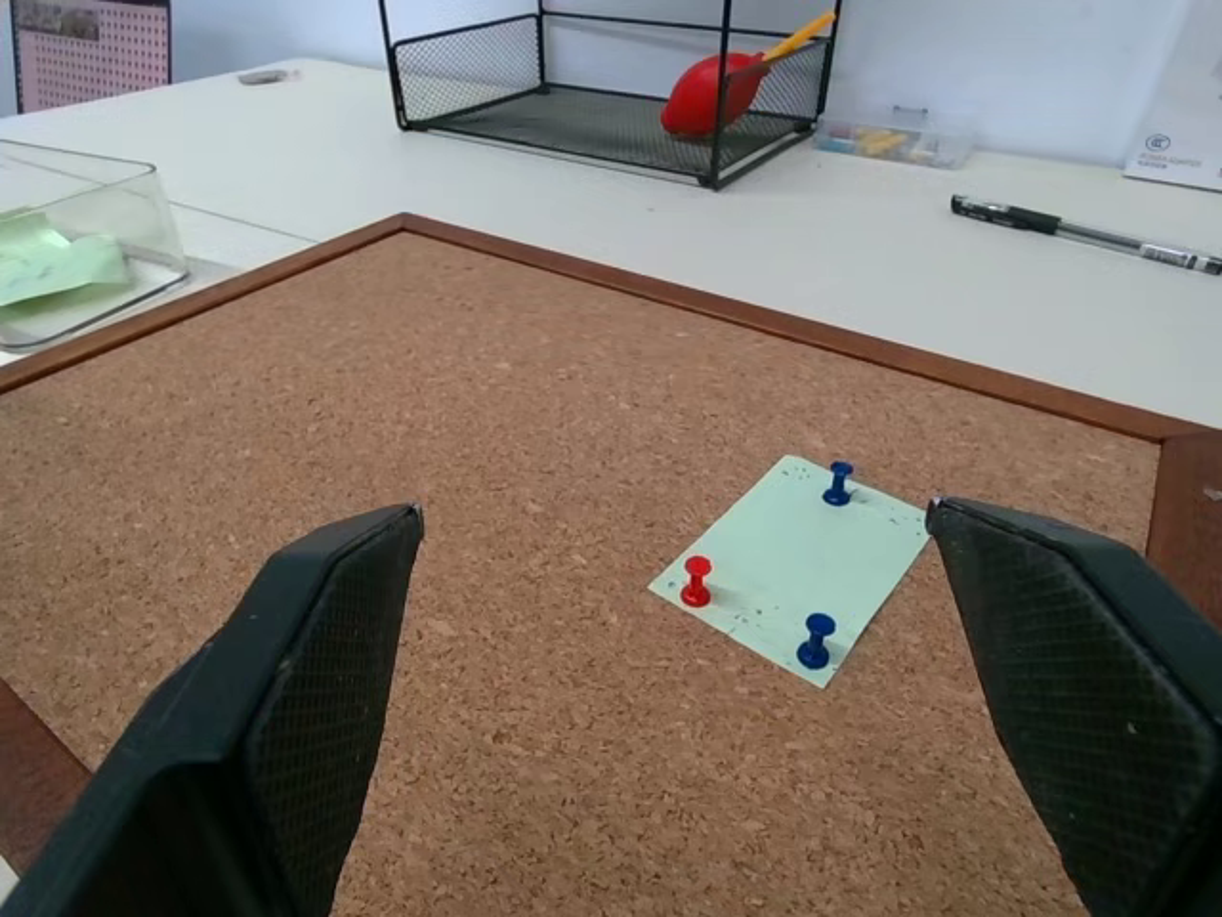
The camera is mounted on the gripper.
> Do you know how wide the pinned green note is (inches)?
1.9
> From where this photo was taken, how far away is the pinned green note (inches)?
7.9
